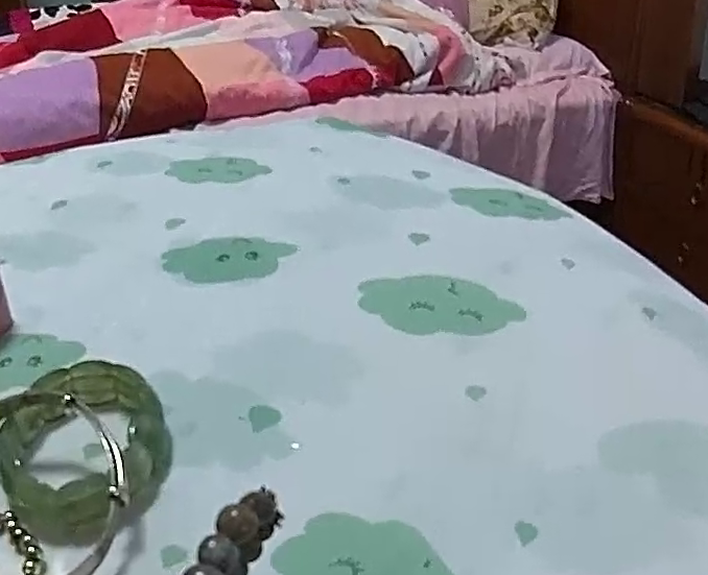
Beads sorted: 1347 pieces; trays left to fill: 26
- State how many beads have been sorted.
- 1347 pieces
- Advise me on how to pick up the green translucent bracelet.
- Grip it gently by its outer edge and lift slowly so it doesn't snag the silver-colored band lying across it.
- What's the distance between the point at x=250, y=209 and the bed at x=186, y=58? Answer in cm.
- approximately 84.8 centimetres
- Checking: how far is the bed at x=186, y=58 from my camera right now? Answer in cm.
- approximately 108.7 centimetres
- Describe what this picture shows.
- Several bracelets lie on a pale surface printed with green clouds and little hearts, with a bed covered in a colorful patchwork quilt behind it.
